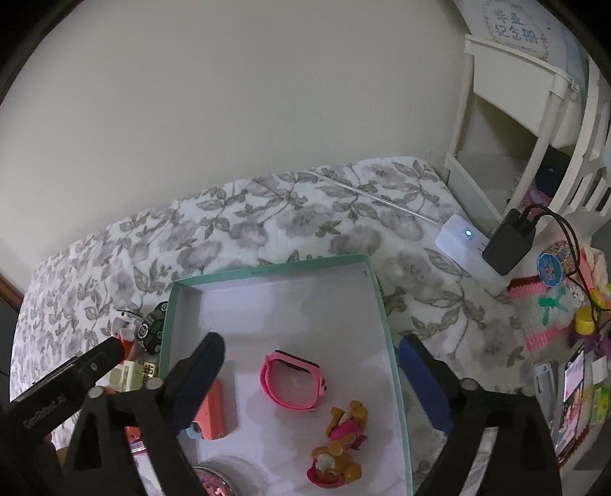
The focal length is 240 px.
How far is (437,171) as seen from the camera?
1.418 feet

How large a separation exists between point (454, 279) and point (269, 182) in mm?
320

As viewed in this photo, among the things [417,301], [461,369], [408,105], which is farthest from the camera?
[408,105]

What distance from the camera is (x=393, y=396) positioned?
18.8 centimetres

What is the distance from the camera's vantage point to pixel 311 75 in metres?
0.27

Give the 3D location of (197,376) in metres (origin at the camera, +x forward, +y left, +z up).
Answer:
(0.078, 0.044, -0.042)

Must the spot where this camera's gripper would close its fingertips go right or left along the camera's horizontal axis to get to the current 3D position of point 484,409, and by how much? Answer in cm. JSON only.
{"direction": "right", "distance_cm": 5.7}

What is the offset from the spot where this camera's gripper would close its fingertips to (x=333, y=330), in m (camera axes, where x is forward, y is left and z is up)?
(0.103, -0.024, -0.027)

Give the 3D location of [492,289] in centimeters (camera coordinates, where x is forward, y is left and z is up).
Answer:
(22.8, -22.8, -2.6)

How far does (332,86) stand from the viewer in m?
0.29

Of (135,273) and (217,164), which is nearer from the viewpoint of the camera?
(135,273)

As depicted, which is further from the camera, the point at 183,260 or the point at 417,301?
the point at 183,260

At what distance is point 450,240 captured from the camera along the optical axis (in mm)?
254

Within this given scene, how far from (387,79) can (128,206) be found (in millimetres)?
560

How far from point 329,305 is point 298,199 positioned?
178mm

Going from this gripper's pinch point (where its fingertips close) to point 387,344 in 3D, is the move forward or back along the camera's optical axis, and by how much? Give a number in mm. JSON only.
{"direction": "forward", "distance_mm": 73}

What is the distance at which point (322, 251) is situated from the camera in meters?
0.29

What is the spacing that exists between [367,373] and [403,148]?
0.40 metres

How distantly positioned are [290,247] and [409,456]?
26.8 centimetres

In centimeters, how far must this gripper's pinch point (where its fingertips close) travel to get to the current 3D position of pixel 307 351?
10.5

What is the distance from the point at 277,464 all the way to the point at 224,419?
68mm

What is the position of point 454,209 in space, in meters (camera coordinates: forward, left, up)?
(0.311, -0.228, 0.094)

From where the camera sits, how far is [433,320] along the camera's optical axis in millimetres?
227

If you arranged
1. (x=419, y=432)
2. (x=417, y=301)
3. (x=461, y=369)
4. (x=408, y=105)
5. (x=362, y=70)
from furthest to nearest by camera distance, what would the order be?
1. (x=408, y=105)
2. (x=362, y=70)
3. (x=417, y=301)
4. (x=461, y=369)
5. (x=419, y=432)

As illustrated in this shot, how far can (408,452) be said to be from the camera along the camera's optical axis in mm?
139

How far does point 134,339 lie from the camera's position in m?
0.22
